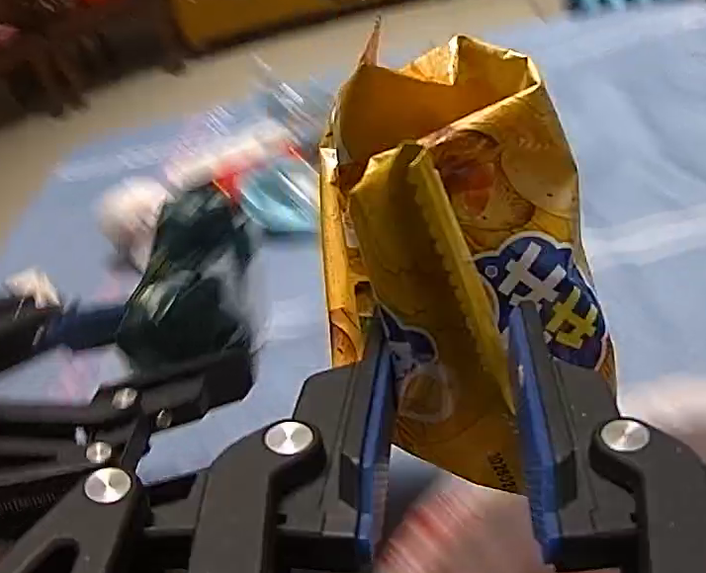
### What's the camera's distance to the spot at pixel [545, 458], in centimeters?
7.6 cm

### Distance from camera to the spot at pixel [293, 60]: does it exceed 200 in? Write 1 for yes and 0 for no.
0

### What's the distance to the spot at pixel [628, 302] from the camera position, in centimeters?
34.4 cm

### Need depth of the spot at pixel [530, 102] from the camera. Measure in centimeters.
12.1 cm

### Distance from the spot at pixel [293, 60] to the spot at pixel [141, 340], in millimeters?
2061 mm

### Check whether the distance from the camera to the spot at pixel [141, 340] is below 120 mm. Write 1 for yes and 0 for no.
0

